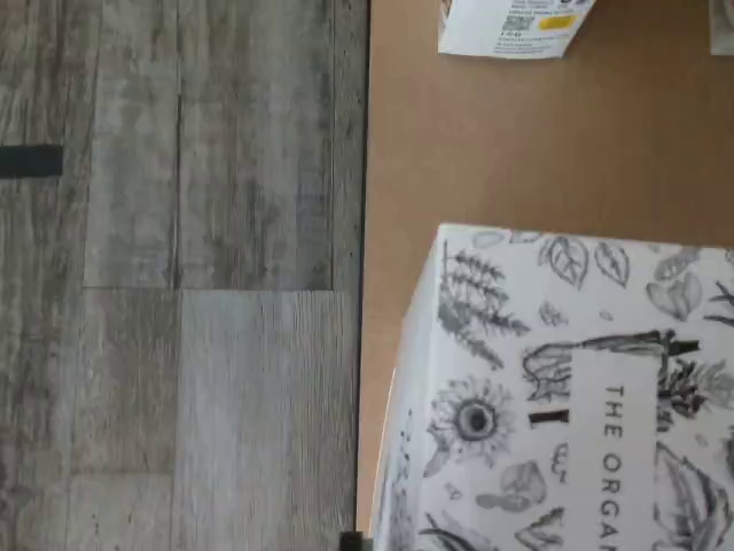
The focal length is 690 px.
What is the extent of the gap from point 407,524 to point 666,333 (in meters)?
0.059

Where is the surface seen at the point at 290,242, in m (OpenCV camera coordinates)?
(-0.048, -0.025, 0.385)

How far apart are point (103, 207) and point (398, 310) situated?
187 millimetres

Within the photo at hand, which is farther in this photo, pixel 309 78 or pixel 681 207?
pixel 309 78

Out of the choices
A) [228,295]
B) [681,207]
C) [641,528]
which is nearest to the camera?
[641,528]

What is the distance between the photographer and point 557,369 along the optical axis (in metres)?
0.121

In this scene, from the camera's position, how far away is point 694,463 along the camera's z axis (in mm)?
118

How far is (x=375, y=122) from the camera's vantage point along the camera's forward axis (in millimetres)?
319

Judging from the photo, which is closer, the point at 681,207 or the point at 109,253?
the point at 681,207

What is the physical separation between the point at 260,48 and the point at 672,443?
0.345 m

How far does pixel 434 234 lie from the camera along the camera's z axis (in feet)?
1.018

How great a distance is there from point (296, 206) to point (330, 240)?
0.090ft

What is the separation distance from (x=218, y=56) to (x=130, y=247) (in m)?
0.120

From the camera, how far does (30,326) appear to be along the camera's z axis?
375 millimetres

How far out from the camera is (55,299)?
37.7 cm

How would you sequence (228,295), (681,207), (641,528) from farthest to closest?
(228,295) → (681,207) → (641,528)

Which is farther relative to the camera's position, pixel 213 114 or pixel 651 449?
pixel 213 114

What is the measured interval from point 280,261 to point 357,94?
0.106m

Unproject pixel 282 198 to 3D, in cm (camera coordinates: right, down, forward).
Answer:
(-5.3, -5.1, 38.8)

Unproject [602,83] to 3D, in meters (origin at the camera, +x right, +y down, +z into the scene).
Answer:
(0.104, -0.094, 0.320)

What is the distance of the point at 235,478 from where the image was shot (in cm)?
36.6

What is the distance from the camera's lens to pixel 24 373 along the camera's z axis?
37.1 cm

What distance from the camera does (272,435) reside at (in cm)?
37.0
